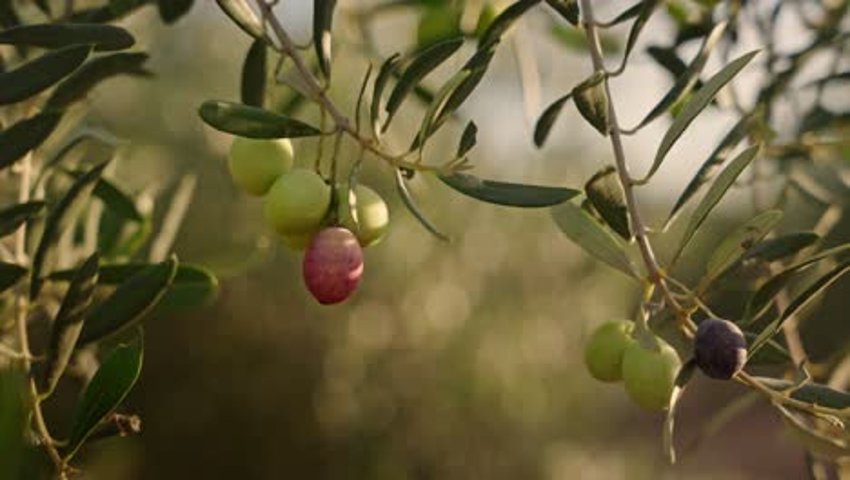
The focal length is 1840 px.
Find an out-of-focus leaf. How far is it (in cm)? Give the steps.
Position in the image: (507, 191)
Endpoints: (438, 177), (578, 193)
Size in pixels = sqrt((578 - 438)**2 + (193 - 177)**2) = 141 px
Actual size ~ 4.0 cm
Depth = focal length * actual size / size in pixels = 1840 * 4.0 / 141 = 52.2 cm
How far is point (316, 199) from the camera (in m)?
0.526
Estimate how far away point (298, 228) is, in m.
0.525
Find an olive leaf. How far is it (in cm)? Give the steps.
Position in the image: (69, 322)
Endpoints: (44, 395), (95, 253)
Size in pixels = sqrt((95 - 44)**2 + (395 - 253)**2) = 151 px
Actual size ~ 4.6 cm
Depth = focal length * actual size / size in pixels = 1840 * 4.6 / 151 = 56.1 cm
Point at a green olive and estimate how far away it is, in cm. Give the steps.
Position in the image: (651, 373)
Endpoints: (651, 410), (656, 339)
Size in pixels = sqrt((656 - 651)**2 + (410 - 339)**2) = 71 px
Actual size ~ 2.1 cm
Depth = focal length * actual size / size in pixels = 1840 * 2.1 / 71 = 54.4 cm
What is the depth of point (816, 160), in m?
0.747
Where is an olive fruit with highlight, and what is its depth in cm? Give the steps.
Position in the image: (333, 266)
Endpoints: (326, 304), (340, 228)
Size in pixels = sqrt((340 - 326)**2 + (304 - 228)**2) = 77 px
Actual size ~ 2.2 cm
Depth = focal length * actual size / size in pixels = 1840 * 2.2 / 77 = 52.6 cm
